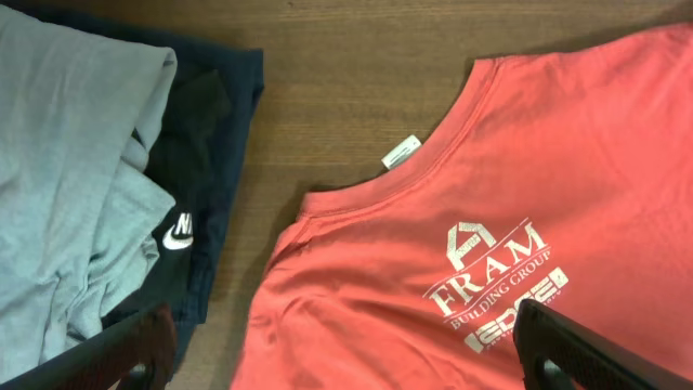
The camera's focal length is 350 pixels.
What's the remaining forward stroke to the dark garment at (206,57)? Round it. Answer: 19 cm
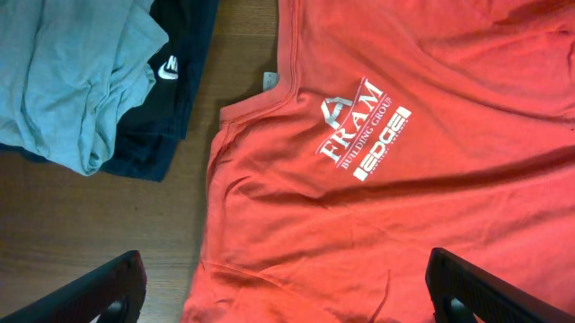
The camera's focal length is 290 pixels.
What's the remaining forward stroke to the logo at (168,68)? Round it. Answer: 22 cm
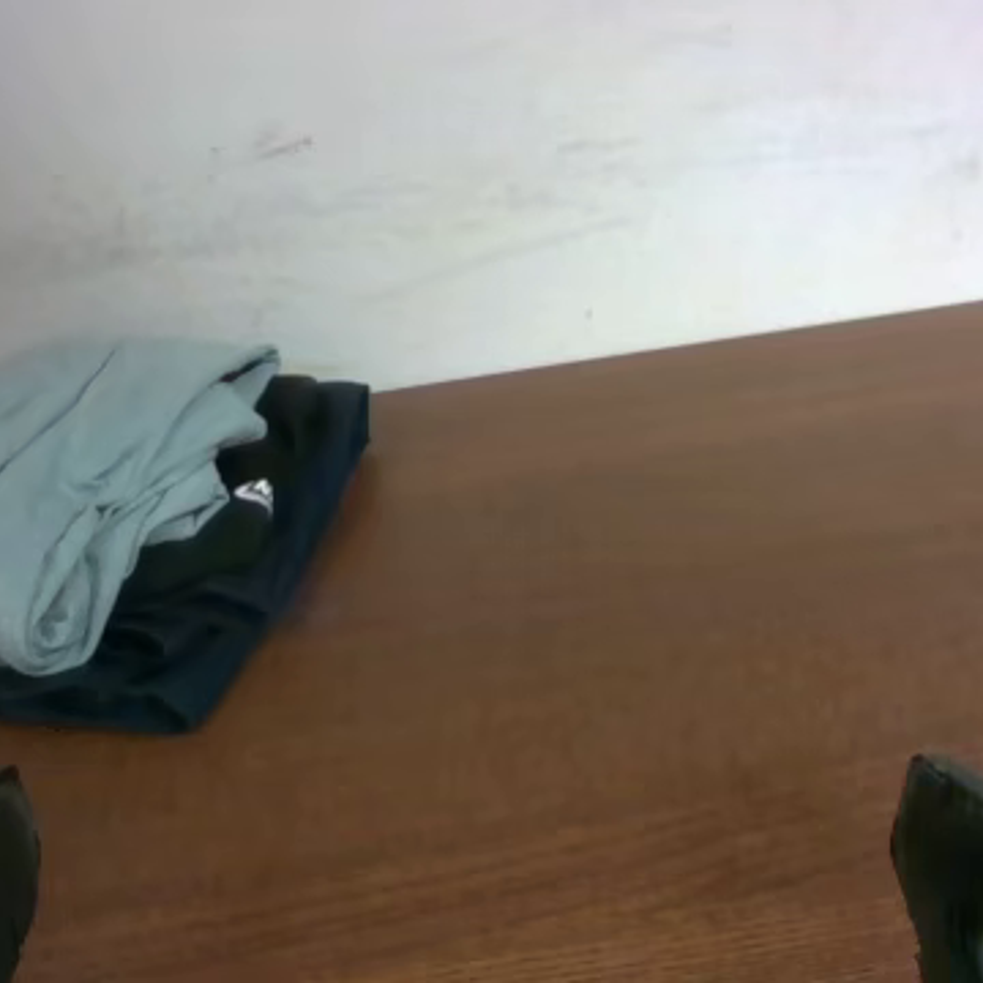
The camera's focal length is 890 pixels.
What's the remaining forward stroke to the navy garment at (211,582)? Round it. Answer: 26 cm
